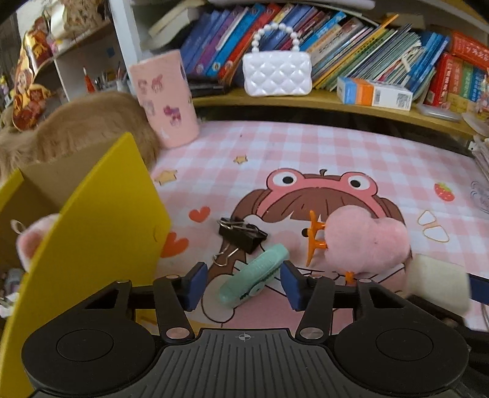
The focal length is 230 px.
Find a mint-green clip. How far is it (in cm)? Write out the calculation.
Pixel: (254, 280)
Edge pixels: (220, 303), (288, 250)
Apparent size = sqrt((288 - 220)^2 + (303 - 250)^2) = 86 px
Physical size ≈ 6.9 cm
Distance from the camera = focal length * physical size / apparent size = 230 * 6.9 / 86 = 18.5 cm
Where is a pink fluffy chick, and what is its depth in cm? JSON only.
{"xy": [367, 245], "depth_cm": 15.4}
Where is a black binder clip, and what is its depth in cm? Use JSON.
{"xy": [241, 234], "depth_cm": 20.9}
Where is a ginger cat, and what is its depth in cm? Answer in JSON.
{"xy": [92, 122], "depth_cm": 30.0}
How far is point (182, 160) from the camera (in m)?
0.341
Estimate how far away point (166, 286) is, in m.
0.088
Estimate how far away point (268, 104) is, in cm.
39.2
